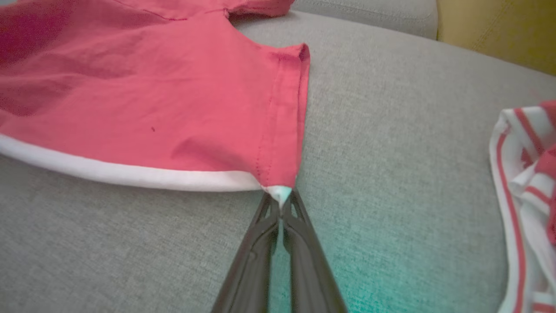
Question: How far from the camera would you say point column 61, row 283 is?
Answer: 0.096 metres

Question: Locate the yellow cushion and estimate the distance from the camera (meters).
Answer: column 494, row 30, 0.291 metres

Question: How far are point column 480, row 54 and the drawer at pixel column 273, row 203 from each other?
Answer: I don't see any drawer in this image.

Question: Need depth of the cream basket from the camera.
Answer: This photo doesn't show any cream basket.

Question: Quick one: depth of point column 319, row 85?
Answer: 0.163 metres

